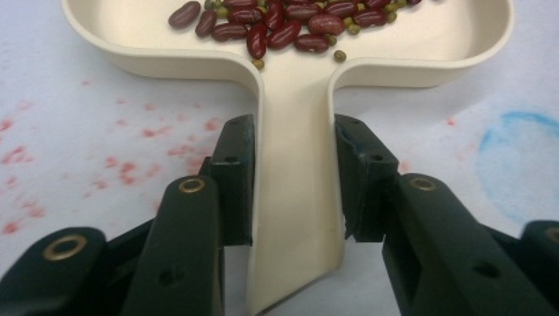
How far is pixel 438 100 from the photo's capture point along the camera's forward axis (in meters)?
0.126

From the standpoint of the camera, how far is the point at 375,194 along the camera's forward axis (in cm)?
7.1

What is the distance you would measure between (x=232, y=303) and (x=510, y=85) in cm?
14.4

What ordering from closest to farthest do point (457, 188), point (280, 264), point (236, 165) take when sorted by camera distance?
point (236, 165), point (280, 264), point (457, 188)

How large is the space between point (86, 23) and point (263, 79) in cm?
6.6

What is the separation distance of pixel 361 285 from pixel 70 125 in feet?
0.417

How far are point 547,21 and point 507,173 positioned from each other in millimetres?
83

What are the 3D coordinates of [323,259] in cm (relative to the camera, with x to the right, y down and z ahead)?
(1.4, 3.3, 9.5)

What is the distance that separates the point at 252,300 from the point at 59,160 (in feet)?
0.299

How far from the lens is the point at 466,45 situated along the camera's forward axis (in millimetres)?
119

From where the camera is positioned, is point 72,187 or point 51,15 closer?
point 72,187

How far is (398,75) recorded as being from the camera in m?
0.106

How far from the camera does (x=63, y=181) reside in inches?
4.34

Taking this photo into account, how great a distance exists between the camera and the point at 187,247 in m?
0.047

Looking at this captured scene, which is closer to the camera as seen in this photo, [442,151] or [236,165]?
[236,165]

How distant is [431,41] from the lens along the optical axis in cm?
12.1

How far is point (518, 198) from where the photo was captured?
115 mm

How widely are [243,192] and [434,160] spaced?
86 mm

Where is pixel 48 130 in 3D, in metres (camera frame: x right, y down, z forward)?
(-0.092, -0.011, 0.116)

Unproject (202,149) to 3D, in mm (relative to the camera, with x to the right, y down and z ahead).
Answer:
(-30, -3, 116)

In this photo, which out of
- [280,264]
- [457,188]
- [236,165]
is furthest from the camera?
[457,188]

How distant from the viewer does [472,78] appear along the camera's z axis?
0.130m

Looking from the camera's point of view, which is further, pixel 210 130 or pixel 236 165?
pixel 210 130
